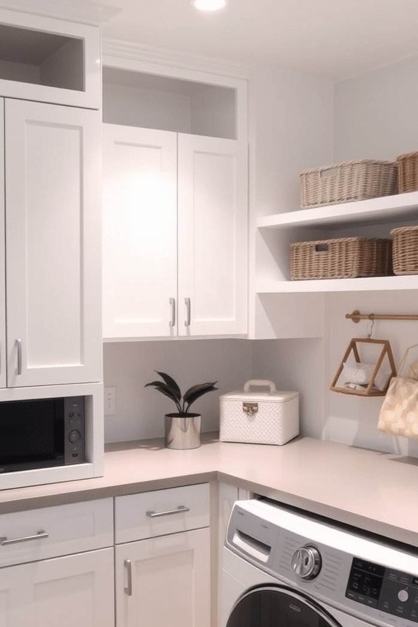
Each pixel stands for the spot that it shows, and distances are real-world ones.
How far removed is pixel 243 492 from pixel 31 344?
0.82 m

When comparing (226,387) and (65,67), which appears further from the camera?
(226,387)

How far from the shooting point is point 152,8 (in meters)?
2.32

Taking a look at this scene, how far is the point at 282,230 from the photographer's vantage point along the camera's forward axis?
2985 millimetres

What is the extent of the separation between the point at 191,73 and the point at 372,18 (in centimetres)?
70

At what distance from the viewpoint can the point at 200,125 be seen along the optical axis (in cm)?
312

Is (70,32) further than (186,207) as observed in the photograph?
No

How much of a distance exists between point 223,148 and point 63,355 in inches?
41.1

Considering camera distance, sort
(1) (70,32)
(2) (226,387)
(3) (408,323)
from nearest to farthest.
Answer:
(1) (70,32), (3) (408,323), (2) (226,387)

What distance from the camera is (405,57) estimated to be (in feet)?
9.10

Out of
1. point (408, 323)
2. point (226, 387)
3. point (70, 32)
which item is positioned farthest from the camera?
point (226, 387)

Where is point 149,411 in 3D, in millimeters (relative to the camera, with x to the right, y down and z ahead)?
(-246, 407, 3067)

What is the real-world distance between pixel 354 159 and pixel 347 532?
156 cm

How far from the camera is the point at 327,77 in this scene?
9.96 feet

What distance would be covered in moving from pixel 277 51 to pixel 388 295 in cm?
98

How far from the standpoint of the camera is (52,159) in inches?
90.9

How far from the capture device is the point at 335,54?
2.75m

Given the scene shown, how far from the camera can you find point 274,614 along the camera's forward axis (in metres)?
1.92

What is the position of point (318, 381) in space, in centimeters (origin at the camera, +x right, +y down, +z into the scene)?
(46, 28, 309)

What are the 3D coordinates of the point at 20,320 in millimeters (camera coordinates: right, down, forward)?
(-574, 23, 2245)

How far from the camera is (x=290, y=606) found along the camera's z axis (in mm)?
1875

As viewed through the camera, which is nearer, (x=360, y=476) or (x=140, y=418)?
(x=360, y=476)

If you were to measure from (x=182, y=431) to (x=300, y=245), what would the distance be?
837 mm
